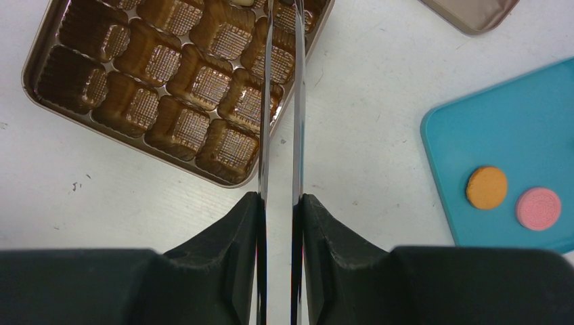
need width of the orange cookie at x=487, y=187
(1) 2.8 inches
(2) 1.7 inches
(3) 0.6 inches
(4) 1.0 inches
(2) 1.7 inches
What's the range from the camera to the orange cookie at x=487, y=187?
(1) 11.3 inches
(2) 20.8 inches
(1) 11.3 inches
